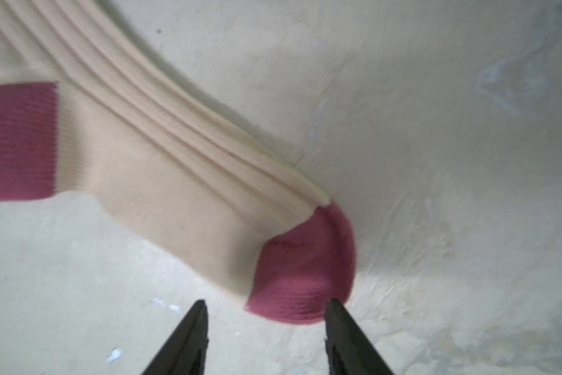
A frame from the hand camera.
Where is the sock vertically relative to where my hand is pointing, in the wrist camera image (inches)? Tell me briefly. 2.4 inches up.
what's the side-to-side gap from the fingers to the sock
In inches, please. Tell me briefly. Close to 3.8 inches to the left.
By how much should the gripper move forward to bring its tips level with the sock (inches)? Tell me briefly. 1.9 inches.
